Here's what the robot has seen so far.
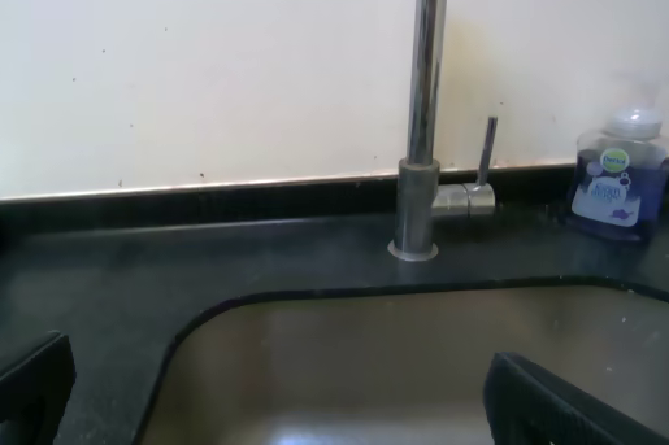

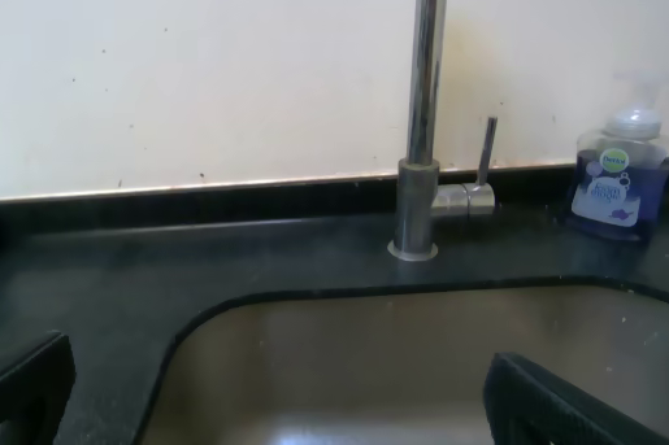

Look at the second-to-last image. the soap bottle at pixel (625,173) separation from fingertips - 45 centimeters.
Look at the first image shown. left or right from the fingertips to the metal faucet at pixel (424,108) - Right.
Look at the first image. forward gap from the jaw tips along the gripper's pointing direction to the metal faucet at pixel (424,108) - 30 centimeters.
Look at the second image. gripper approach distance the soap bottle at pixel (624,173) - 30 centimeters.
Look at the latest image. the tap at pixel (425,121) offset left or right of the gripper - Right by 12 centimeters.
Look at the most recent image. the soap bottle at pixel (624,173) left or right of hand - Right.
